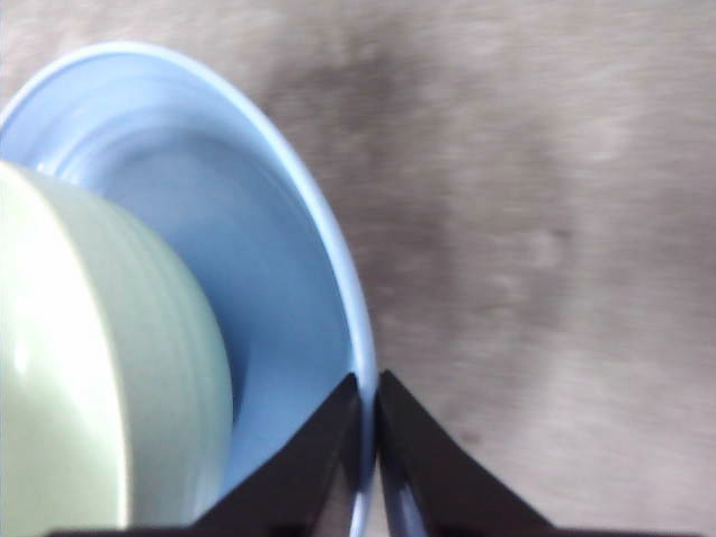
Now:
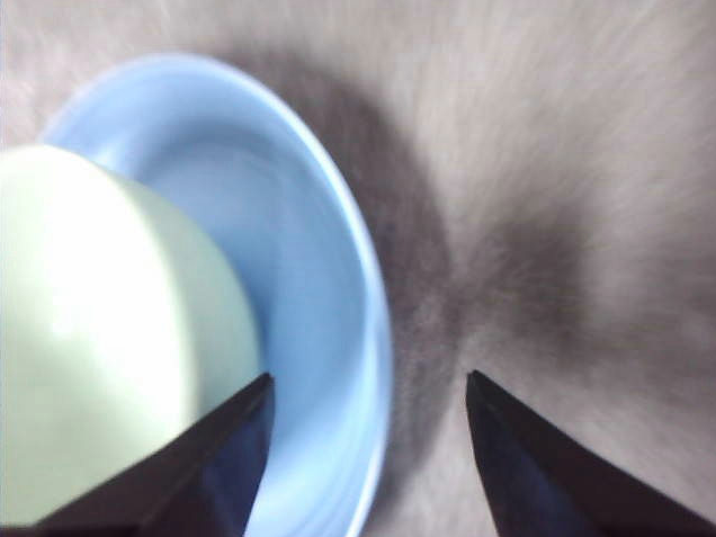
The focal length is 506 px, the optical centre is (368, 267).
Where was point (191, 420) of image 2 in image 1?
moved
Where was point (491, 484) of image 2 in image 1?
on the gripper
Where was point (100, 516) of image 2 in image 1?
on the gripper
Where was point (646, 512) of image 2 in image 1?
on the gripper
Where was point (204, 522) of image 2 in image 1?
on the gripper
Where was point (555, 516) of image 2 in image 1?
on the gripper
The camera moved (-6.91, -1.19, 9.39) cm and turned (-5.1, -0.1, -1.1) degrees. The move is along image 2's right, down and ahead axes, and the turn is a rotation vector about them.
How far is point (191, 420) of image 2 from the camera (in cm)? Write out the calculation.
Same point in image 1: it moved, so can't triangulate
Estimated depth ≈ 11.7 cm
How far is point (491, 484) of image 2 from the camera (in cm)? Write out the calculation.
Same point in image 1: it moves with the camera, so can't triangulate
Estimated depth ≈ 10.3 cm
